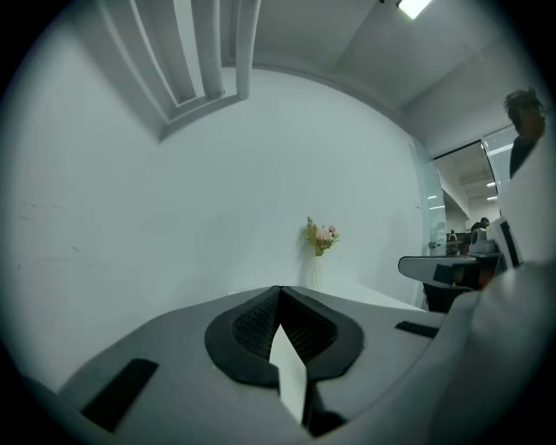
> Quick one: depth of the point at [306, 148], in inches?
Estimated at 30.3 in.
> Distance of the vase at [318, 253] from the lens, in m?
Maybe 0.611 m.
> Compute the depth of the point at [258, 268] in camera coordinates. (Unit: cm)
It's about 65.1 cm away.
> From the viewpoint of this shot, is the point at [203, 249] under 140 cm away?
Yep.
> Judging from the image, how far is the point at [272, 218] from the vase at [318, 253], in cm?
About 29.4 cm apart.
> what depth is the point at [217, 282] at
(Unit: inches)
Looks like 23.7 in.
